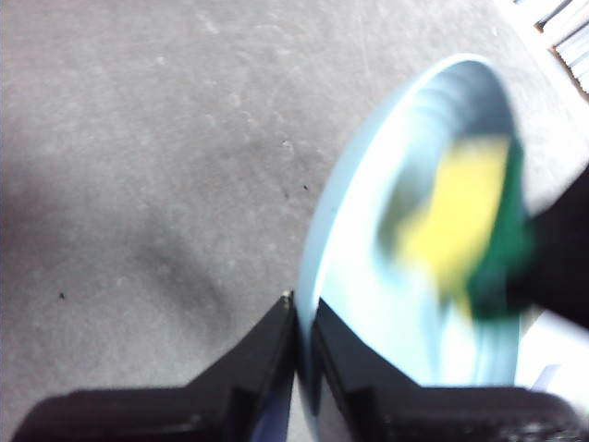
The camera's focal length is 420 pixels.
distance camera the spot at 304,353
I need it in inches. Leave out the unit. 5
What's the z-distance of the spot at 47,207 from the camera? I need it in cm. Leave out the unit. 28
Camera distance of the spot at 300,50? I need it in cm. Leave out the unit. 48
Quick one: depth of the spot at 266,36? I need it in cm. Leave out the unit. 46
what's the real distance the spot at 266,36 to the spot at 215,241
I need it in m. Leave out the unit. 0.25
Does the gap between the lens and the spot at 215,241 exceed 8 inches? Yes.
